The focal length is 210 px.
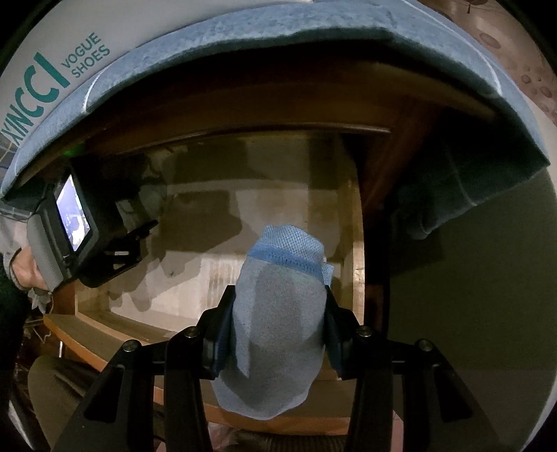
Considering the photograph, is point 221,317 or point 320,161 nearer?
point 221,317

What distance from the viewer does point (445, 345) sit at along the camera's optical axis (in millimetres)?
163

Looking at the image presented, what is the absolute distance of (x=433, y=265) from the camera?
0.212 metres

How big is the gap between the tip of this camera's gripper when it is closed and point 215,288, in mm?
138

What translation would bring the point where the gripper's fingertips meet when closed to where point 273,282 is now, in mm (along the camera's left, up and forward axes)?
(3, 16, -39)

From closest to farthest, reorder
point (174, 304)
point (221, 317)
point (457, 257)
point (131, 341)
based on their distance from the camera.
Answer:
point (131, 341)
point (221, 317)
point (457, 257)
point (174, 304)

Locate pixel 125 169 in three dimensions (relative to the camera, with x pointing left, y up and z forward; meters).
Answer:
(0.265, 0.115, 0.289)

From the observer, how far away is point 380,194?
0.641 feet

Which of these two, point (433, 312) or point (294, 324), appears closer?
point (294, 324)

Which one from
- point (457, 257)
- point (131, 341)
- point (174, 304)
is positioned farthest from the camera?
point (174, 304)

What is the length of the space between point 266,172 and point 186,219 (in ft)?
0.406

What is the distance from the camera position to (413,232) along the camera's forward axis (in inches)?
6.82

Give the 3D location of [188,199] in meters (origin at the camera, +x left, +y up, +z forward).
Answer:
(0.124, 0.050, 0.276)

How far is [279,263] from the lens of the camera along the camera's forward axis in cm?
9.3

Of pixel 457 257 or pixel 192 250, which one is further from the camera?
pixel 192 250

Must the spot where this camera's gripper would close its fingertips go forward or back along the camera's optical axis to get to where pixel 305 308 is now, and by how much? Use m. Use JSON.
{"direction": "back", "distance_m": 0.042}

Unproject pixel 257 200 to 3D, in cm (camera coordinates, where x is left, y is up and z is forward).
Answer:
(2.5, 4.3, 26.2)

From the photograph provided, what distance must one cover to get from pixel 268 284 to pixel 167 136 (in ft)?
0.398

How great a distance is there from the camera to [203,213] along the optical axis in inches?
10.53

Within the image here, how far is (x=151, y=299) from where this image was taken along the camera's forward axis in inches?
9.71

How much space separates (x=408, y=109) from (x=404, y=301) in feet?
0.942

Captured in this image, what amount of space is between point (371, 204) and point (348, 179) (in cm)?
5.1

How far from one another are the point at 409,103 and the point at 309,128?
0.215ft

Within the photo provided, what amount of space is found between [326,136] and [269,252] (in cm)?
24.0

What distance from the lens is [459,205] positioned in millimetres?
101

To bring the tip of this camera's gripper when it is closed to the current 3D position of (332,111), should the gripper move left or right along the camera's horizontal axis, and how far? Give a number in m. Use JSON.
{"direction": "right", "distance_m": 0.030}

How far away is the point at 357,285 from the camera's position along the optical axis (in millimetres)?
160
